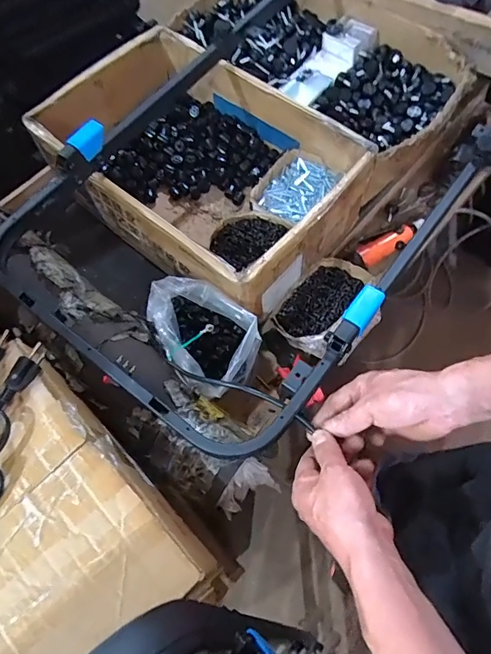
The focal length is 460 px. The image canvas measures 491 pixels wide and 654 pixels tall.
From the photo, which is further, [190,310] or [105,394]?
[190,310]

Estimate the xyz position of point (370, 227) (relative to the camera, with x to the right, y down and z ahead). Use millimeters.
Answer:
(261, -208, 956)

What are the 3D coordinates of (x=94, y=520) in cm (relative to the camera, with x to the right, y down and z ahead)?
(-14.5, 18.6, 44.0)

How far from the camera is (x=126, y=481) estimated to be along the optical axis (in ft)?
1.493

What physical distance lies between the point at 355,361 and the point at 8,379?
3.841ft

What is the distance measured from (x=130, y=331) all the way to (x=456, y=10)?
0.894m

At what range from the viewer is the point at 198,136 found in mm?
944

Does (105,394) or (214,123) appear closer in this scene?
(105,394)

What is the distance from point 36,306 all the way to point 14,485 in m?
0.234

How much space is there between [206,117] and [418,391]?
735 millimetres

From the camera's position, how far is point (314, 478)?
46.9cm

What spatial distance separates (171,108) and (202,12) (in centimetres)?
25.7

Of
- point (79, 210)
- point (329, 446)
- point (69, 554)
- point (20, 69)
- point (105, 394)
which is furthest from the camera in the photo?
point (20, 69)

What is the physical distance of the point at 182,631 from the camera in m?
0.350

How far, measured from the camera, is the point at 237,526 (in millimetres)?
1273

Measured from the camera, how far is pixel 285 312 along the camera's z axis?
0.793 metres

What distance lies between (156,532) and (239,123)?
31.51 inches

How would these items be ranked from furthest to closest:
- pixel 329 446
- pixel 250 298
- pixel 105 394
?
pixel 250 298 > pixel 105 394 > pixel 329 446

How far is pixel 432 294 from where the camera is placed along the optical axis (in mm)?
1627

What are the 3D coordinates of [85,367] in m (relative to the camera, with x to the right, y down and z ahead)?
(-0.205, 0.053, 0.589)

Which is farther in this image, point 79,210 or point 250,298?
point 79,210

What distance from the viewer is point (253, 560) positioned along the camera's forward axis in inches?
48.96

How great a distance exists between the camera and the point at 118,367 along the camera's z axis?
0.555m
